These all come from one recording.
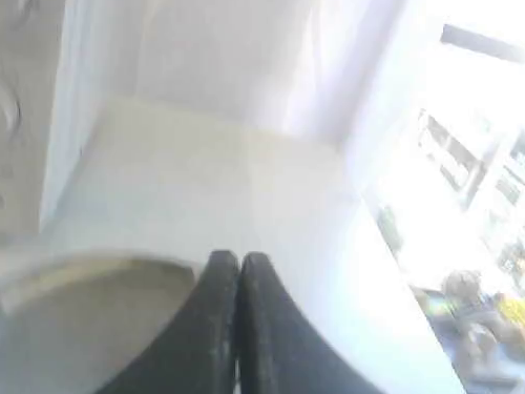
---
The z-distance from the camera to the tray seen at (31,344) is 0.32 meters.
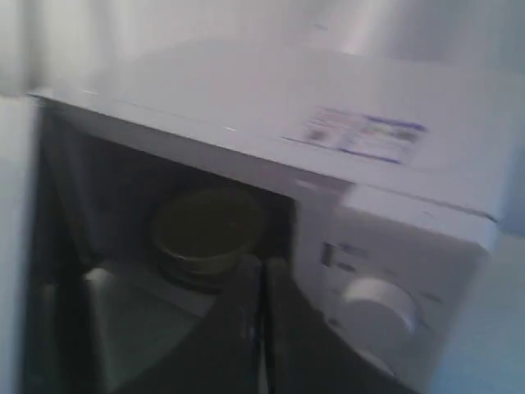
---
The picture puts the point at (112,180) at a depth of 0.42 meters.
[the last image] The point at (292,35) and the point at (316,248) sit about 0.38 meters from each other.
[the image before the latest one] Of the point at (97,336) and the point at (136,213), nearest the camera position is the point at (97,336).
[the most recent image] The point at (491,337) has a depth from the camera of 0.43 meters.
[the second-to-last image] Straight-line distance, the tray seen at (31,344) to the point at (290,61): 0.56 meters.
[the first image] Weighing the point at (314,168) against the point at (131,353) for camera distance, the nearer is the point at (131,353).
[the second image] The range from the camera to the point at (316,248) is 0.26 meters.
